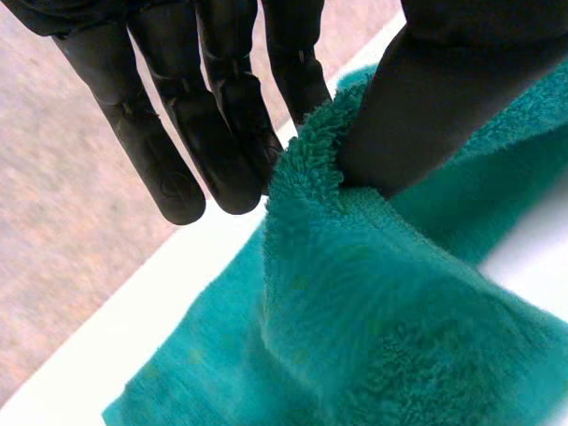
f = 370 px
**Question:** Which object, pixel 110,221 or pixel 135,329, has more distance to the camera?
**Answer:** Pixel 110,221.

**Question:** Using depth, how far is pixel 109,194 from pixel 46,390?
**Answer:** Approximately 28.7 centimeters.

**Question:** Report the depth value at pixel 79,204.
**Answer:** Approximately 55.5 centimeters.

**Question:** Depth of pixel 46,390 from the viewer?
**Answer:** Approximately 47.7 centimeters.

**Question:** Where along the depth axis is pixel 331,13, counting from the camera?
**Answer:** Approximately 72.9 centimeters.

**Question:** what is distance of pixel 151,343 to the camera
**Answer:** Approximately 38.8 centimeters.

**Question:** What's the camera depth reading for pixel 109,194?
**Answer:** Approximately 57.4 centimeters.

